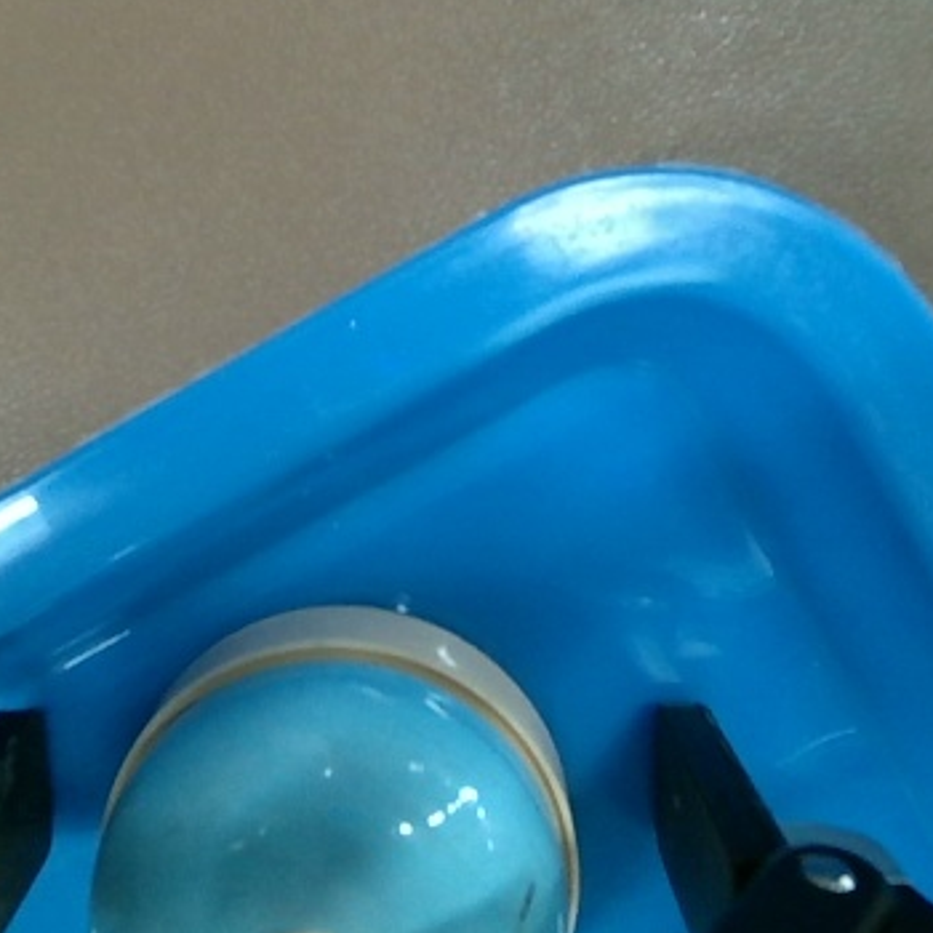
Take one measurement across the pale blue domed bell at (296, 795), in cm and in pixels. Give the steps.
Physical size ≈ 5.6 cm
Edges: (110, 795), (566, 795)
Size in pixels = 566 - 110 = 456 px
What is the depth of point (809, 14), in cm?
14.3
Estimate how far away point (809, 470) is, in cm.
12.7
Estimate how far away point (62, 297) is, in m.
0.148
